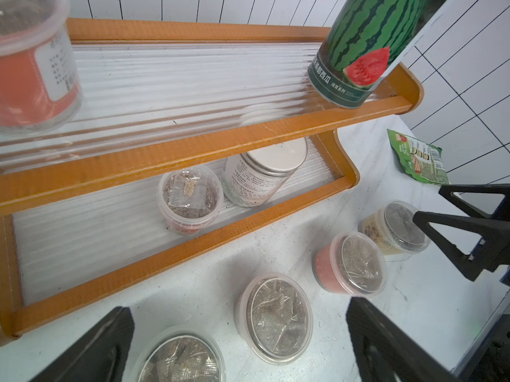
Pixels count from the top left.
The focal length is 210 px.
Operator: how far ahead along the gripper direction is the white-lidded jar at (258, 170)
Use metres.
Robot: ~0.154 metres
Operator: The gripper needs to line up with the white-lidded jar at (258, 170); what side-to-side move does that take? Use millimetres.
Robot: Right by 36 millimetres
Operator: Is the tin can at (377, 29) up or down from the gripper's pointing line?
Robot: Up
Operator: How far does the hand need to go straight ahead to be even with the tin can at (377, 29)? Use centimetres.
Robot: ~15.0 centimetres
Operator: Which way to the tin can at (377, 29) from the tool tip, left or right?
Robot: Right
